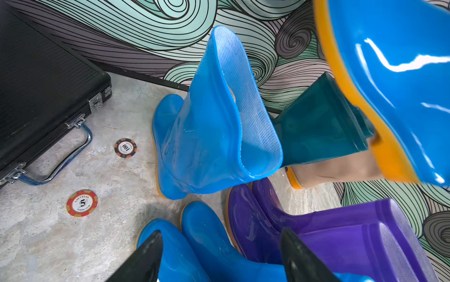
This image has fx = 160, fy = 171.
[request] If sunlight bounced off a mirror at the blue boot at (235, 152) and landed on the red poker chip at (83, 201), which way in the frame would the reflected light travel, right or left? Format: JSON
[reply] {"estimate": "left"}
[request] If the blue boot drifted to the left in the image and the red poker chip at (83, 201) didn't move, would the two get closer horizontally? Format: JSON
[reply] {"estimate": "yes"}
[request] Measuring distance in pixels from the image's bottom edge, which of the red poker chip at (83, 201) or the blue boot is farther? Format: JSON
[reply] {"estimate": "the blue boot"}
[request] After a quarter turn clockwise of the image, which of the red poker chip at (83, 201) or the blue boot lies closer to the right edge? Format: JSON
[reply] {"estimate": "the blue boot"}
